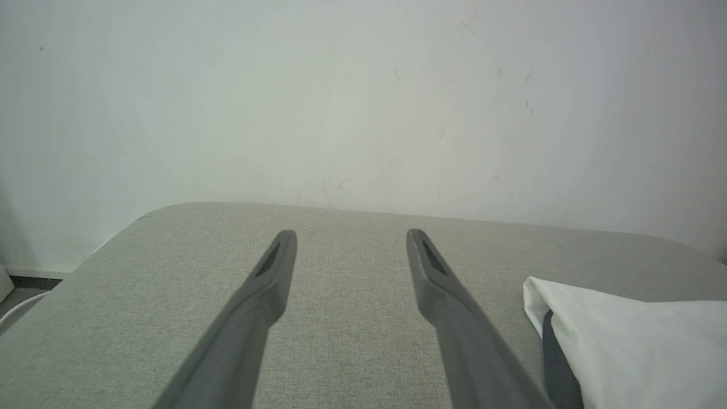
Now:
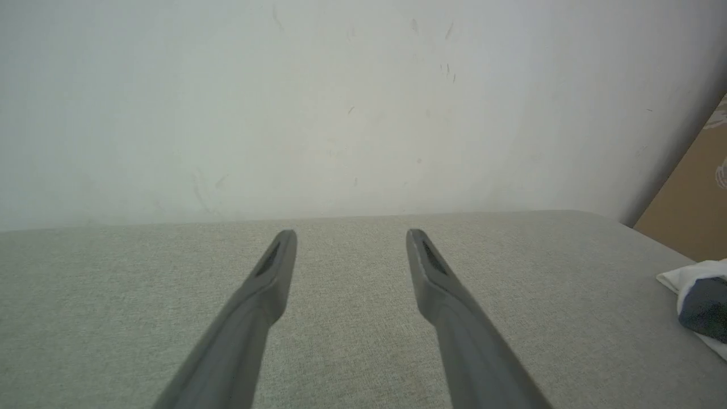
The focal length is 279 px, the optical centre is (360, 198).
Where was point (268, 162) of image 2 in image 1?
[375, 172]
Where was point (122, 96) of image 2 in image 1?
[292, 122]
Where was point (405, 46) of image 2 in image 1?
[489, 88]
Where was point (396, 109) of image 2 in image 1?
[478, 136]
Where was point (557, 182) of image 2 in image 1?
[638, 211]
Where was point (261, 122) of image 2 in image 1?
[375, 143]
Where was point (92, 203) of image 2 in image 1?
[259, 190]
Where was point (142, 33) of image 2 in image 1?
[311, 83]
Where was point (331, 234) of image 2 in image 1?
[423, 224]
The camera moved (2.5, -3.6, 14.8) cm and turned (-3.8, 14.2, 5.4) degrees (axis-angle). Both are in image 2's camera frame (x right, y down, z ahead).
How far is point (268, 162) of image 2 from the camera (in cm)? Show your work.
In image 1: (375, 172)
Lens distortion: small
Without the rotation = (375, 172) rotated by (3.8, -14.2, -5.4) degrees = (302, 154)
Shift in x = 302 − 268 = 34 px
Pixels from centre = 302 − 360 = -58 px
Depth = (focal length × move right − pixels from centre × move ahead) / shift = (279 × 2.5 − (-58) × 14.8) / 34 = (697.5 − (-858.4)) / 34 = 1555.9 / 34 = 45.8 cm
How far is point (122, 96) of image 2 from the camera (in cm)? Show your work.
In image 1: (292, 122)
Lens distortion: too large to triangulate
Depth by eye ≈ 34.8 cm
